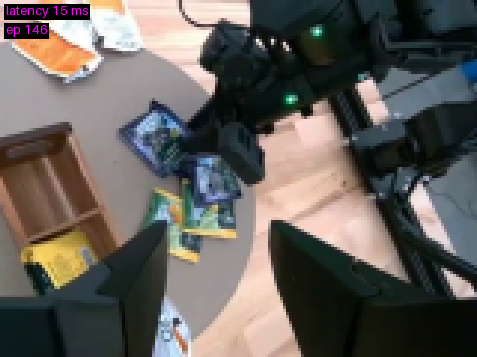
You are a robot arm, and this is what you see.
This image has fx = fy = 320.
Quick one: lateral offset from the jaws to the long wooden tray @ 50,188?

0.148 meters to the left.

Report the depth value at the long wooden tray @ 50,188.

It's 0.312 meters away.

